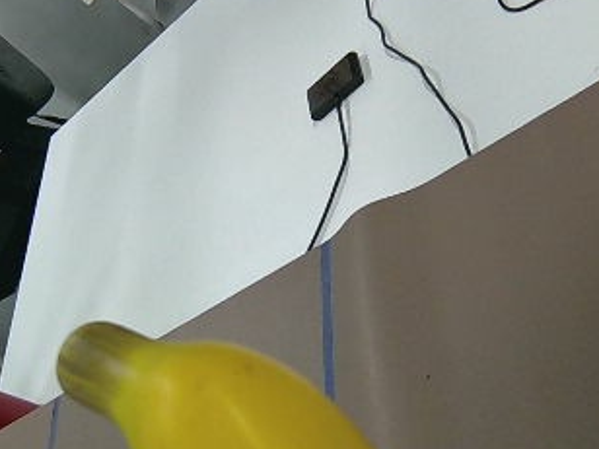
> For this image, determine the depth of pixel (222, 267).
101.9 centimetres.
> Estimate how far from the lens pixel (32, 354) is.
130.0 centimetres.
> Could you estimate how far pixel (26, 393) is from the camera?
126.4 centimetres.
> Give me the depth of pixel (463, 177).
62.7 centimetres.
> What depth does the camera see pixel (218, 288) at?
100.2 centimetres.
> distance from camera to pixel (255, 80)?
114.6 centimetres.
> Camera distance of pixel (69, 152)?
154.1 centimetres.
